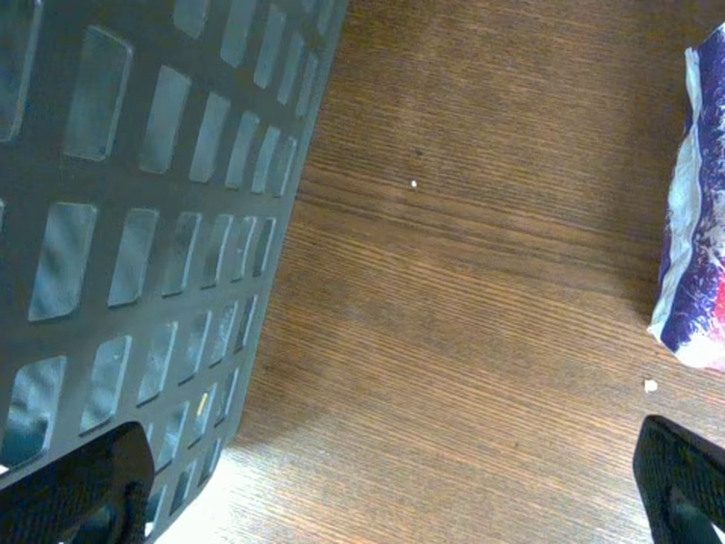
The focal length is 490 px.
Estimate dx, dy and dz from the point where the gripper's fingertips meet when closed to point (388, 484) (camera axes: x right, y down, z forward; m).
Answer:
(0.009, 0.083, 0.173)

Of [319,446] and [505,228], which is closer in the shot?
[505,228]

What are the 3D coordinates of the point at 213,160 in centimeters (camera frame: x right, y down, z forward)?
(-4.8, -3.6, 16.4)

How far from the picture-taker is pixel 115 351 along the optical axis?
0.142 meters

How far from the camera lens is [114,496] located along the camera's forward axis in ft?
0.287

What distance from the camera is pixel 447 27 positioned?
251mm

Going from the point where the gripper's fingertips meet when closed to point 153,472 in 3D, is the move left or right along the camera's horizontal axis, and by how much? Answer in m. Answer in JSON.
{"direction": "left", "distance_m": 0.048}

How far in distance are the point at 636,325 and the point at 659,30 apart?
141 millimetres

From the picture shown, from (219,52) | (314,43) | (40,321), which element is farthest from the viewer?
(314,43)

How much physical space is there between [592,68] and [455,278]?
0.404ft

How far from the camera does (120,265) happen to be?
0.134 metres

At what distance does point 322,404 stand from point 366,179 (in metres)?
0.128

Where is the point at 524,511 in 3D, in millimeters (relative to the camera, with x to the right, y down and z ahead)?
(84, 124, 248)

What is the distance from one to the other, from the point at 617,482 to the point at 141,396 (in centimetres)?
22.0

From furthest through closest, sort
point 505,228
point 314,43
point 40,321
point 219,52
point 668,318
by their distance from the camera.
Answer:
point 505,228
point 314,43
point 668,318
point 219,52
point 40,321

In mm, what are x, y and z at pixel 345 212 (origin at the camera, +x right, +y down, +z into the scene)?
(-9, -33, 270)

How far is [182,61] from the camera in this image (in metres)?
0.133

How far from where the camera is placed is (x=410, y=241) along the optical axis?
0.260m

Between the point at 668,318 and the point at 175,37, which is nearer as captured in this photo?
the point at 175,37

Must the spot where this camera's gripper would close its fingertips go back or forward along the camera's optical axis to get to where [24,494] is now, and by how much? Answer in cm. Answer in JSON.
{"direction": "back", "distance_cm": 2.5}

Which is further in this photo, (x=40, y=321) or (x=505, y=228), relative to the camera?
(x=505, y=228)

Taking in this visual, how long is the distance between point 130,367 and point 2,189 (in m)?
0.071

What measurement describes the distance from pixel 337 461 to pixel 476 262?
13.6 cm

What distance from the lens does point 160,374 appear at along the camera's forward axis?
0.170 metres

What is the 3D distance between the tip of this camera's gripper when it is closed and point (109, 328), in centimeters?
8.6

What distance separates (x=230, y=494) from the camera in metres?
0.297

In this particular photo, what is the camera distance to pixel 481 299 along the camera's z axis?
25.0 centimetres
